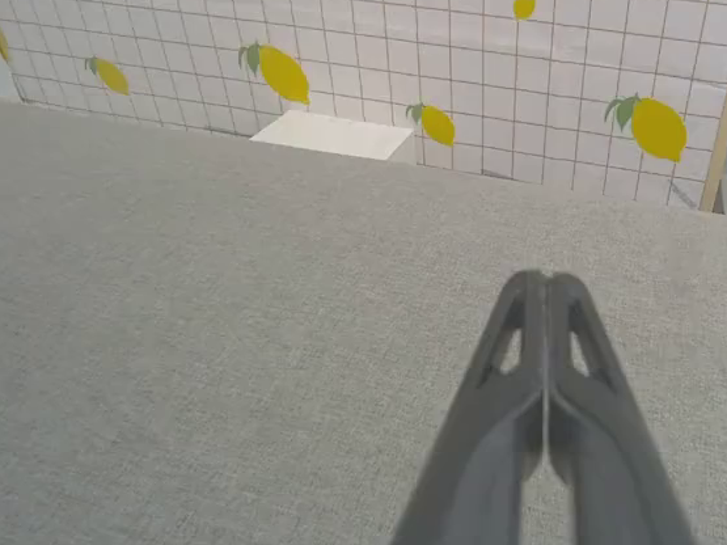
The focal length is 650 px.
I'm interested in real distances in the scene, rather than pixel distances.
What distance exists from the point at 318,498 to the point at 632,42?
751 millimetres

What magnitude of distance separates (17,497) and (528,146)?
809mm

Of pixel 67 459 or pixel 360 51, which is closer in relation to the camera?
pixel 67 459

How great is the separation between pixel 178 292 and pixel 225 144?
186 mm

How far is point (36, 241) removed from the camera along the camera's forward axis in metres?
0.420

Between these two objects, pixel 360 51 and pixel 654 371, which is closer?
pixel 654 371

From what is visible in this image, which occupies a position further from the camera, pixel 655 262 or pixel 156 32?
pixel 156 32

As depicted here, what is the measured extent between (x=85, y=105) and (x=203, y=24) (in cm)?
34.7

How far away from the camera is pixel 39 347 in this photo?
345 mm

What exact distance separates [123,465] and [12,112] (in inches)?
17.24

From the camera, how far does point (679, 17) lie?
2.436ft

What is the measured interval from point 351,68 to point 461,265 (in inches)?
28.02

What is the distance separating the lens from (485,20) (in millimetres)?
863

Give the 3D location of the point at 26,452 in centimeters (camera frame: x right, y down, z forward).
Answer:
(-12.9, 7.1, 29.7)

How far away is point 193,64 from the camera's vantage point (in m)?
1.131

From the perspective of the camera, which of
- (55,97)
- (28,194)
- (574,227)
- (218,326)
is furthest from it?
(55,97)

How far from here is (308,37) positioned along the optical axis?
1004mm

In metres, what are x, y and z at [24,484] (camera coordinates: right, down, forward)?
(-0.126, 0.080, 0.287)

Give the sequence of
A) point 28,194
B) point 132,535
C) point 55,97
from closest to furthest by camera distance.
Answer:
point 132,535
point 28,194
point 55,97

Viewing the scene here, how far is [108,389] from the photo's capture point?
31.7 cm

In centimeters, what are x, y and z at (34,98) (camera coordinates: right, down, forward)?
(-59.7, -32.7, 134.9)

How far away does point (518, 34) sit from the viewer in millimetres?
853

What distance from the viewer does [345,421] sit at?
0.942 ft
